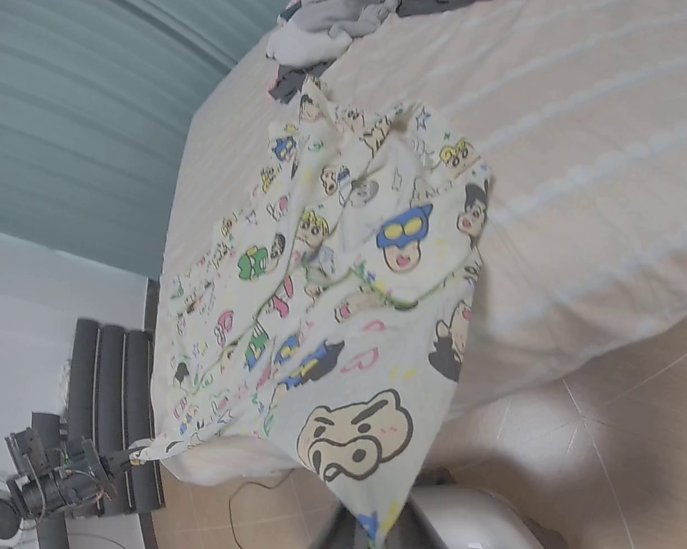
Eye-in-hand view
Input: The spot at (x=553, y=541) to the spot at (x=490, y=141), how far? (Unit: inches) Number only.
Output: 22.2
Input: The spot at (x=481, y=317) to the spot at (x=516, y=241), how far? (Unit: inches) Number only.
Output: 2.5
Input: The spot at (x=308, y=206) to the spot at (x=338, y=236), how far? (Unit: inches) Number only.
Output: 2.9
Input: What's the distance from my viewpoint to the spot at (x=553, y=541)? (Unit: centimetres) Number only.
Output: 26.1
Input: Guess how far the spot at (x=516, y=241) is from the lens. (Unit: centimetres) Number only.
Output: 19.9
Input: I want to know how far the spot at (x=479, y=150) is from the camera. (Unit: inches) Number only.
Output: 9.7
